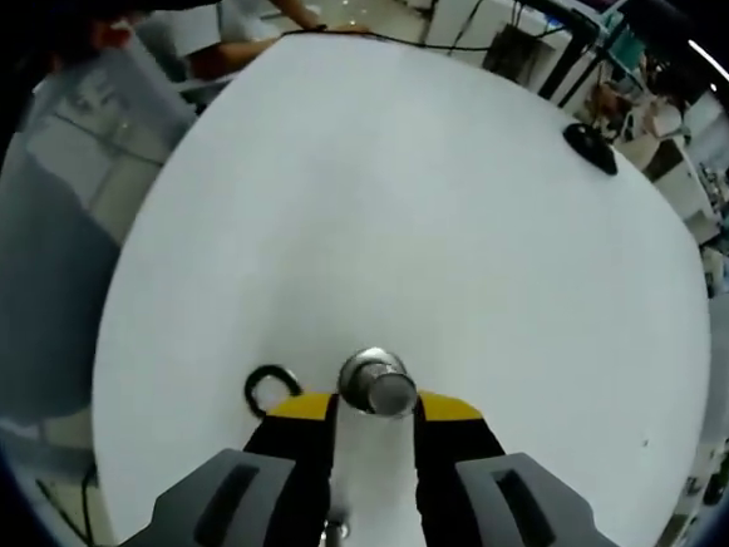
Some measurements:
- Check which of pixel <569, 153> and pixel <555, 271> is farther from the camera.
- Pixel <569, 153>
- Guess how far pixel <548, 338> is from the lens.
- 15.9 centimetres
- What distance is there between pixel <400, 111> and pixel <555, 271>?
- 19.7 centimetres
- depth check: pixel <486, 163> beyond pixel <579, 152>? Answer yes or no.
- No
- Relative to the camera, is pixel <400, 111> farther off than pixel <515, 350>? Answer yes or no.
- Yes
